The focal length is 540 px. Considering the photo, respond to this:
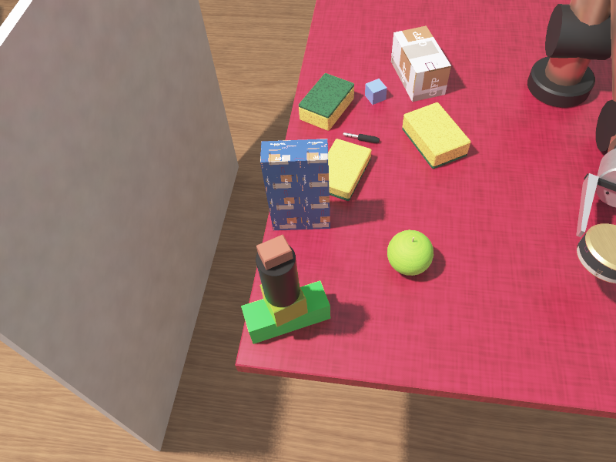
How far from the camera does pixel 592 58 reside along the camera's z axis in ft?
3.152

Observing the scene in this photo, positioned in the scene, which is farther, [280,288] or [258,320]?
[258,320]

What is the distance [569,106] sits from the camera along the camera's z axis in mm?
1030

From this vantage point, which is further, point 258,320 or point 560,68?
point 560,68

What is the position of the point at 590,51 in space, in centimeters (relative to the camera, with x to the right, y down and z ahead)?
(49.7, -31.4, 94.1)

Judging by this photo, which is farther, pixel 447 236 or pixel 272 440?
pixel 272 440

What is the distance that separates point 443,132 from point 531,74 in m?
0.245

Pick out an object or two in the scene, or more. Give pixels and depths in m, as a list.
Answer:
- block (266, 324): 0.769 m
- box (420, 63): 1.018 m
- cylinder (279, 282): 0.668 m

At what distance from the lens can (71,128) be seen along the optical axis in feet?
3.005

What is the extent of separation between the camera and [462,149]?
37.70 inches

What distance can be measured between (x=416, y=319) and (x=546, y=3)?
0.854 metres

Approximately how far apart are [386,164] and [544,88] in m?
0.345

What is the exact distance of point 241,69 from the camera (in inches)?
92.20

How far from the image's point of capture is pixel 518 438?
4.769ft

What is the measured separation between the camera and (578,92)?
1008mm

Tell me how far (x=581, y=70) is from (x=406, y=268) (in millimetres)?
534

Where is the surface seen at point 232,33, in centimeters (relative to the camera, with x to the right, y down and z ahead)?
(-35.1, -91.5, 248.5)

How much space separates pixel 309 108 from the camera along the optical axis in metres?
1.014
